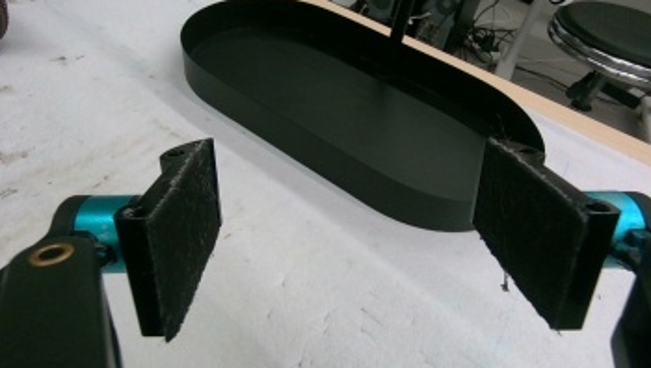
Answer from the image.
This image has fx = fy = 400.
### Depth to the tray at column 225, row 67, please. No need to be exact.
34 centimeters

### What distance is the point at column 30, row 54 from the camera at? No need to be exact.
31 centimeters

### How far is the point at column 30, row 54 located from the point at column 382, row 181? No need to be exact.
30 centimeters

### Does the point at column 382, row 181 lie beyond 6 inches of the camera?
yes

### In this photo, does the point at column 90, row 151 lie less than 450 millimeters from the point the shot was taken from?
yes

